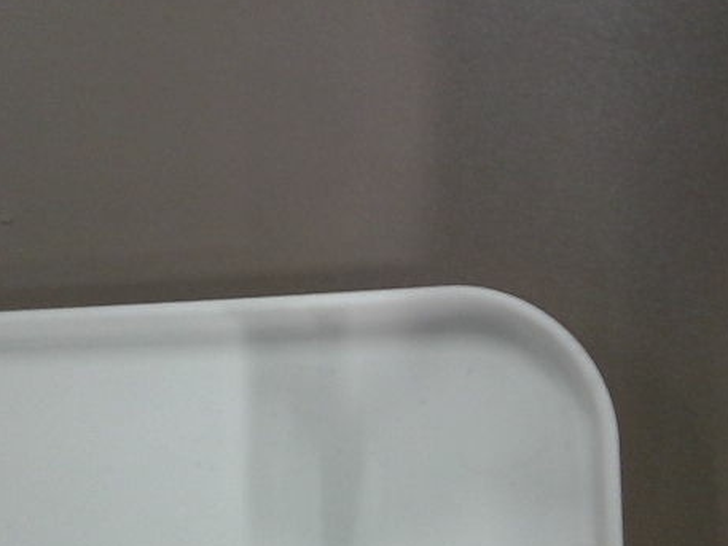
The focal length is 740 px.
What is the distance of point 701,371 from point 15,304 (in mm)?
187

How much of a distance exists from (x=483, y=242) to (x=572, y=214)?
22mm

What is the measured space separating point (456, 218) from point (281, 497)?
83mm

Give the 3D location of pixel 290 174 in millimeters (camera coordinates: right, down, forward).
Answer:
(-19, -25, 193)

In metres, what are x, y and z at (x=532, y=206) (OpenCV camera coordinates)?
(0.040, -0.016, 0.171)

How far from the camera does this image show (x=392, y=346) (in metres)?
0.179

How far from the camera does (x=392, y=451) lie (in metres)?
0.178

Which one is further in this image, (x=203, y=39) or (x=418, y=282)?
(x=203, y=39)

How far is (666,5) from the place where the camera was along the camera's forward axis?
164 mm

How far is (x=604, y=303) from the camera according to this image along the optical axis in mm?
165

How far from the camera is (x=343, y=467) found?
0.182m

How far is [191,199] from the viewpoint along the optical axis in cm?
20.2

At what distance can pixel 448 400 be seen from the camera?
174mm

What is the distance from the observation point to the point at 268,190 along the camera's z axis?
0.639 ft

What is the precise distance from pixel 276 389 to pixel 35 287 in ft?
0.267

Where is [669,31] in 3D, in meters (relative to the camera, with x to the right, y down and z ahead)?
(0.068, -0.054, 0.163)

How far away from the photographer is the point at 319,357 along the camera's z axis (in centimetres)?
18.6

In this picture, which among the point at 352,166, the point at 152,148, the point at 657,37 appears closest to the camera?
the point at 657,37

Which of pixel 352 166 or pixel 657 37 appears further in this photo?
pixel 352 166

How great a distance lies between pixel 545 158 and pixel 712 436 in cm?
7.3

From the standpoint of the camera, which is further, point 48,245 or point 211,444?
point 48,245

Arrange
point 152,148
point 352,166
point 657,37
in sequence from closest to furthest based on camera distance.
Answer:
point 657,37 → point 352,166 → point 152,148

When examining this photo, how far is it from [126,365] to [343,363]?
0.063m
